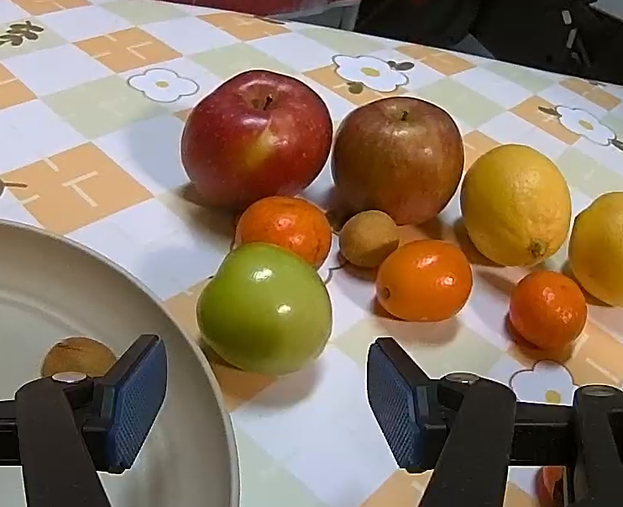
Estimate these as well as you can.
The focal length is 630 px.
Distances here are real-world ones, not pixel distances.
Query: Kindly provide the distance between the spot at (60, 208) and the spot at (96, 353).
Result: About 109 millimetres
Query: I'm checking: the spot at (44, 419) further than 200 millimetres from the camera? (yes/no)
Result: No
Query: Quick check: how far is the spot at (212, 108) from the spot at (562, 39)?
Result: About 1137 millimetres
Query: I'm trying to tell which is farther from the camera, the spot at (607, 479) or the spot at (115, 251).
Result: The spot at (115, 251)
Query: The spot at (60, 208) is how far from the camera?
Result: About 272 millimetres
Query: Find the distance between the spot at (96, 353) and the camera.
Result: About 188 millimetres
